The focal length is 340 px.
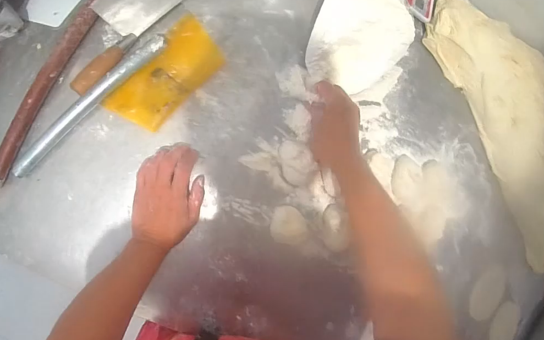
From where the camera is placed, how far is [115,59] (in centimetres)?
41.5

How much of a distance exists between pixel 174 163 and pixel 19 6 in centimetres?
40.6

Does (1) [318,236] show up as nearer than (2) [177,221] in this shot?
No

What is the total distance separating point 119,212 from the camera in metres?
0.45

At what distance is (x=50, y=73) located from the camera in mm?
398

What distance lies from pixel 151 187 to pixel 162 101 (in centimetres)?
12.2

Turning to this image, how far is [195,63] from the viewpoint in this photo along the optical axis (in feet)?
1.50

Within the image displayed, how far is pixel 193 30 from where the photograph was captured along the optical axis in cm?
46.0

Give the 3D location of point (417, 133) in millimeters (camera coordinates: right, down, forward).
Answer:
(249, -66, 539)

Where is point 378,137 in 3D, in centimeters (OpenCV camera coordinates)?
(17.1, -5.5, 52.3)

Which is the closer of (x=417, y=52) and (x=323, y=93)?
(x=323, y=93)

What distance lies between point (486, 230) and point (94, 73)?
0.73 metres

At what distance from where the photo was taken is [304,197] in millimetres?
507

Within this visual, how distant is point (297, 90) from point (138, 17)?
25.8cm

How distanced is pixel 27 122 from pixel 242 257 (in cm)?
38.3

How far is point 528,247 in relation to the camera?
0.58 m

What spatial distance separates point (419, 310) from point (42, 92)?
558 mm

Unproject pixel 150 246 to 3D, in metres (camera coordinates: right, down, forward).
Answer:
(-0.153, 0.096, 0.400)

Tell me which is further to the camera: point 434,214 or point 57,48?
point 434,214

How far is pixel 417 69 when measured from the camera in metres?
0.54

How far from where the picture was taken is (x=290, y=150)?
1.528ft
